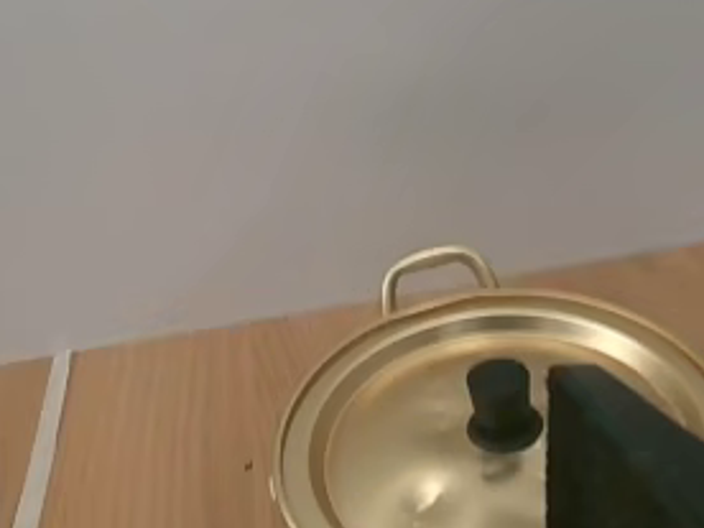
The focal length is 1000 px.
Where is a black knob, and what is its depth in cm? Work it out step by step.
Position in the image: (501, 404)
Edges: (501, 357), (506, 454)
Span in the image = √((506 − 501)² + (454 − 357)²) = 97 px
Physical span ≈ 3.4 cm
Depth = focal length × physical span / span in the image = 1000 × 3.4 / 97 = 35.1 cm
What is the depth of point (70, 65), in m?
0.489
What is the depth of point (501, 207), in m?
0.553
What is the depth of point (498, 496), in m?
0.335
